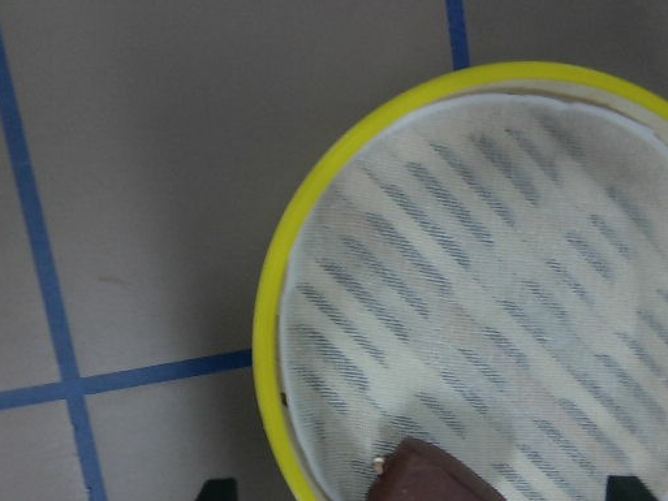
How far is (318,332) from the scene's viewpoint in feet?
0.867

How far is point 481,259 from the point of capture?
0.271m

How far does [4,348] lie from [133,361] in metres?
0.067

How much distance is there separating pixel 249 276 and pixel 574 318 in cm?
17.3

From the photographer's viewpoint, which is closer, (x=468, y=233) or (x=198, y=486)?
(x=468, y=233)

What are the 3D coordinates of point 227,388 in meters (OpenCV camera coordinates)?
(-0.060, 0.078, 0.342)

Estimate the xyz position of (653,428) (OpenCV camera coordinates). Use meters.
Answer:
(0.153, 0.086, 0.277)

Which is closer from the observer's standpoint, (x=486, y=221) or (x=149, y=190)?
(x=486, y=221)

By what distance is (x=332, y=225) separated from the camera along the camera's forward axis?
0.262 meters

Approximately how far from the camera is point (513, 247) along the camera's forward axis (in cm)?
27.1

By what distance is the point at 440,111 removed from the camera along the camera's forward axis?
25.8 centimetres

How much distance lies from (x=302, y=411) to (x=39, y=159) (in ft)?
0.639

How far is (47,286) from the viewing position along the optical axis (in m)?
0.331

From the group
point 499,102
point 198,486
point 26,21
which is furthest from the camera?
point 198,486

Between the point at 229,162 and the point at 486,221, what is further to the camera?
the point at 229,162

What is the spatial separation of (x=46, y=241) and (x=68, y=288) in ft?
0.089

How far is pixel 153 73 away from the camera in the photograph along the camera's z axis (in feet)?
1.077

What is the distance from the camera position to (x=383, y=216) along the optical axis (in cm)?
26.5

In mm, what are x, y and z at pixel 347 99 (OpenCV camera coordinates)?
(7, -83, 336)

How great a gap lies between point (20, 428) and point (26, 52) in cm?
20.0

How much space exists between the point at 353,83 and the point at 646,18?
0.177m

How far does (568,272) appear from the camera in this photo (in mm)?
273

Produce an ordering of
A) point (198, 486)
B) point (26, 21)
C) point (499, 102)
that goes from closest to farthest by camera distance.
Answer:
point (499, 102) → point (26, 21) → point (198, 486)
